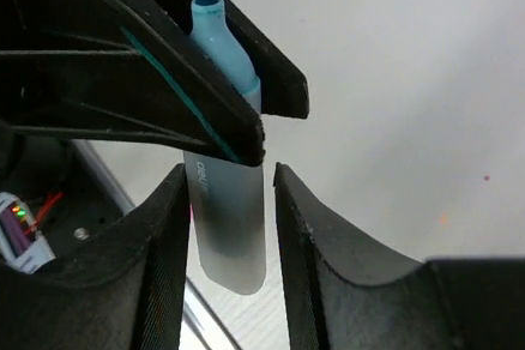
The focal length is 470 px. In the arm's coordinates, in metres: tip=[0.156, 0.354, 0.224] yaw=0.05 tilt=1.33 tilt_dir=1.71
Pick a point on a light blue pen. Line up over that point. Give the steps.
Light blue pen: pixel (225, 189)
Where the gripper would land: (232, 178)
Error right in the image: about 0.008 m
Error up in the image: about -0.011 m
Image right, in the arm's axes = (cos(yaw), sin(yaw)) = (cos(0.05), sin(0.05)) = (0.999, 0.050)
Image up, in the arm's axes = (-sin(yaw), cos(yaw)) = (-0.050, 0.999)
Move = error right * image right + error up * image up = 0.008 * (0.999, 0.050) + (-0.011) * (-0.050, 0.999) = (0.009, -0.011) m
Goal = tip + move = (0.156, 0.354) + (0.009, -0.011) = (0.165, 0.343) m
Length of the move = sqrt(0.009^2 + (-0.011)^2) = 0.014 m
Lined up before the move (within 0.02 m)? 0.014 < 0.02, so yes
